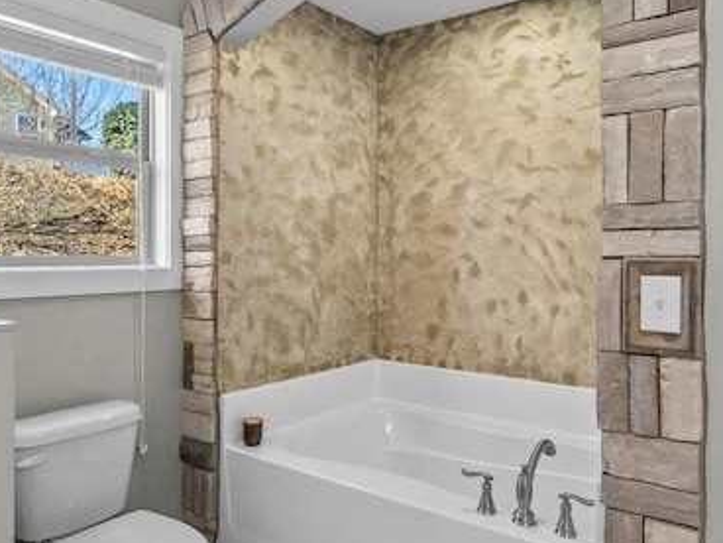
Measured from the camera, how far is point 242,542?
2.51 m

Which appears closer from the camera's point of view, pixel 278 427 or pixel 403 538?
pixel 403 538

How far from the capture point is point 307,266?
3.05m

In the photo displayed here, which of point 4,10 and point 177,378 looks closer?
point 4,10

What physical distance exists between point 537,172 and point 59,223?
2.02 m

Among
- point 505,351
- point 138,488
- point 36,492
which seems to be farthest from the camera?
point 505,351

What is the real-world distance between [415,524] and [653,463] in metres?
0.85

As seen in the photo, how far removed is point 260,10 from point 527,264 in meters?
1.62

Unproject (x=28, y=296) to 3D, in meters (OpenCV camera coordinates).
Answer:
(-1.10, 0.08, 2.12)

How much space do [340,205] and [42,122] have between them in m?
1.43

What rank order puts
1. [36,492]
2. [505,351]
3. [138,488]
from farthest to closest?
[505,351]
[138,488]
[36,492]

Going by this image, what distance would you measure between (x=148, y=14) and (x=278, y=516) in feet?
6.57

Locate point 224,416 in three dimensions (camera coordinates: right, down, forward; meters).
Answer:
(-0.55, 0.58, 2.56)

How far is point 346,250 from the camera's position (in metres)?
3.28

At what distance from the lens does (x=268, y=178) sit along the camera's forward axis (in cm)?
283

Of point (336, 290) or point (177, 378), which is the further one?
point (336, 290)

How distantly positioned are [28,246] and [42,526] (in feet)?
3.03

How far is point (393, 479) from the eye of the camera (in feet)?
7.24

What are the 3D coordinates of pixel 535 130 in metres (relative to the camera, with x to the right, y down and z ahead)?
(0.82, -0.66, 2.88)

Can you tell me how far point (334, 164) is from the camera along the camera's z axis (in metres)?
3.19

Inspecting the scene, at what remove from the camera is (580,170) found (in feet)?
9.01

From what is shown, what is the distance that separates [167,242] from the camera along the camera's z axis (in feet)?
8.44

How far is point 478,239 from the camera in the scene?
10.1ft
